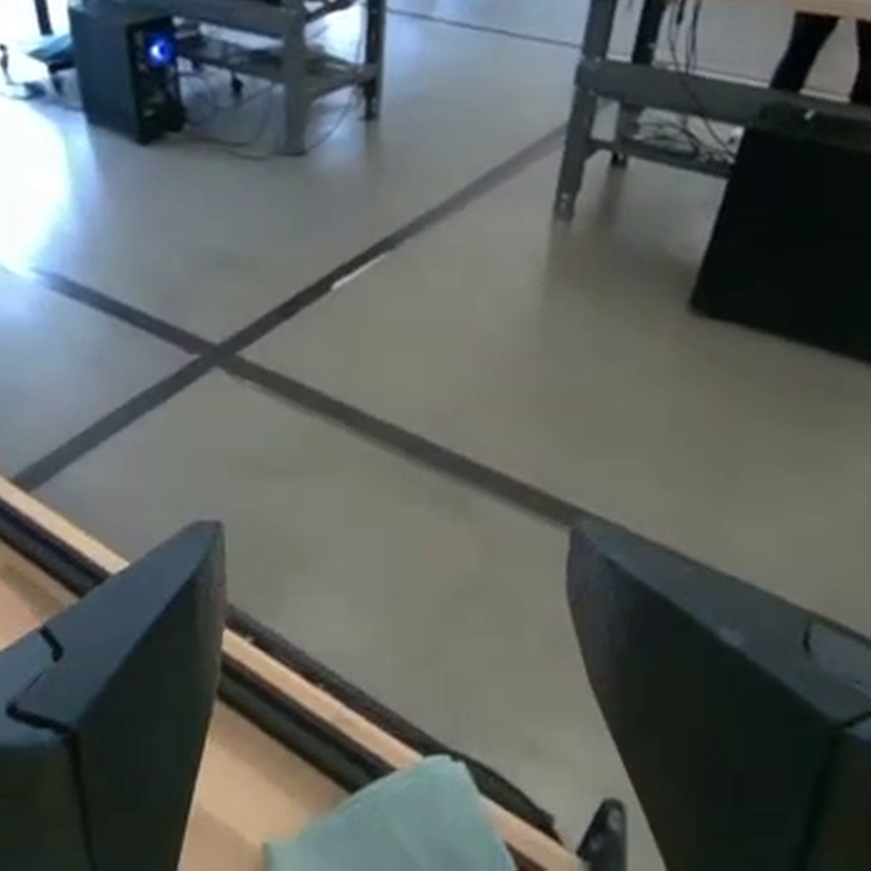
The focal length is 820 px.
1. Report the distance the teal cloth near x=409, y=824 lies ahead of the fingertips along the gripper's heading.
0.223 meters
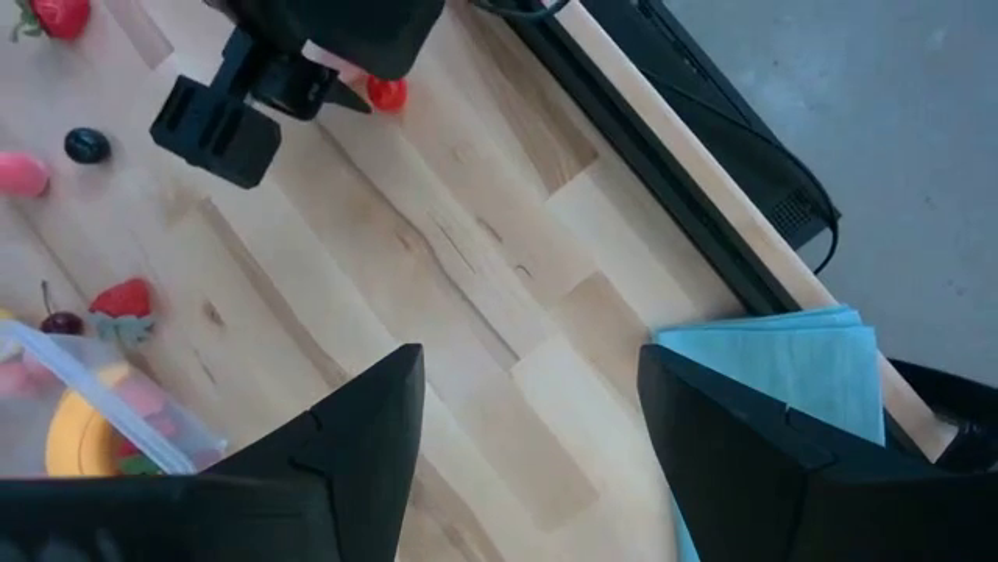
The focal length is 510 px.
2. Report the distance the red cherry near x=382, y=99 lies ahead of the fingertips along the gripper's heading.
0.249 meters
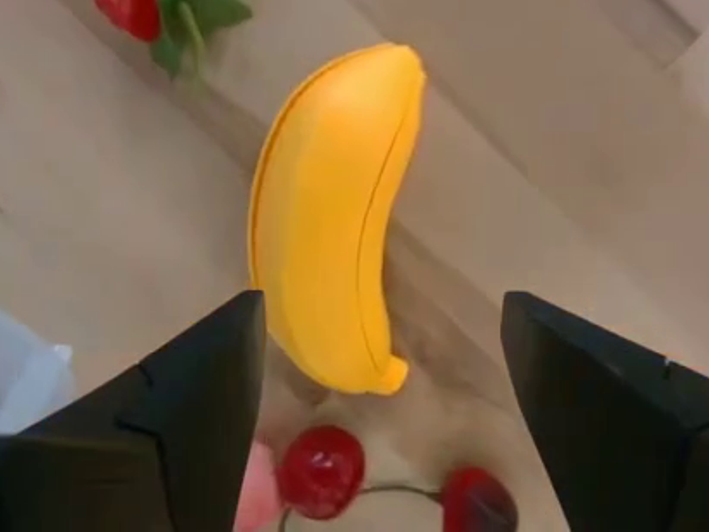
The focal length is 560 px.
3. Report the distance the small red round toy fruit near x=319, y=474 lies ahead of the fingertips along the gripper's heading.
0.030 meters
